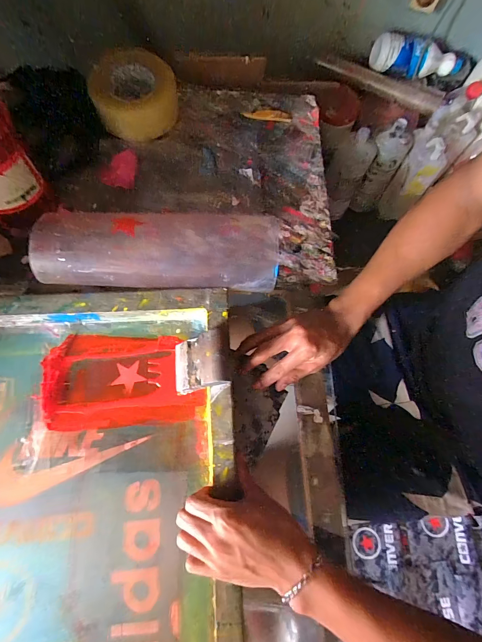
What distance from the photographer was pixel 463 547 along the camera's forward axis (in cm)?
90.1

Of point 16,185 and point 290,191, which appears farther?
point 290,191

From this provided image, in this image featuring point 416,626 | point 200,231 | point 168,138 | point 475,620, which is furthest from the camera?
point 475,620

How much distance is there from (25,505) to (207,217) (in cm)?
44.4

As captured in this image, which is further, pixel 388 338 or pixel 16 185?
pixel 388 338

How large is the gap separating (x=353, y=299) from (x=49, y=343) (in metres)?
0.404

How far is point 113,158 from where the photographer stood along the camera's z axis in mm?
526

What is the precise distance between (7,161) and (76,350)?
248mm

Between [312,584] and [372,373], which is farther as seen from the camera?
[372,373]

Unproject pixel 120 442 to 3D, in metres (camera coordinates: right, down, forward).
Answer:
(-0.148, 0.149, 0.390)

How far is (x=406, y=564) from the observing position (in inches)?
34.83

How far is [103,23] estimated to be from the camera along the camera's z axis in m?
0.780

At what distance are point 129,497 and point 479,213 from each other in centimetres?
52.5

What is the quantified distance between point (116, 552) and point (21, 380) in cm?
23.9

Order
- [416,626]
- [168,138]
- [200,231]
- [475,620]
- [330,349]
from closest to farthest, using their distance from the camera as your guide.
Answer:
[416,626]
[330,349]
[200,231]
[168,138]
[475,620]

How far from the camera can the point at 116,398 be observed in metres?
0.405

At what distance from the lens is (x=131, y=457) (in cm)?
38.4

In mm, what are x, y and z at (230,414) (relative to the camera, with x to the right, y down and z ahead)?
(-12, 109, 367)

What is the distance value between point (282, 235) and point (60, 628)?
54.9 centimetres

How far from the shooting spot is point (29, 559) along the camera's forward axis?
34.9 centimetres

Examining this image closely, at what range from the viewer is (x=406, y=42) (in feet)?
2.287

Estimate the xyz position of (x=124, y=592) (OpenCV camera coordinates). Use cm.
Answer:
(-12.6, 29.5, 34.5)

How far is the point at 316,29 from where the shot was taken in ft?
2.407
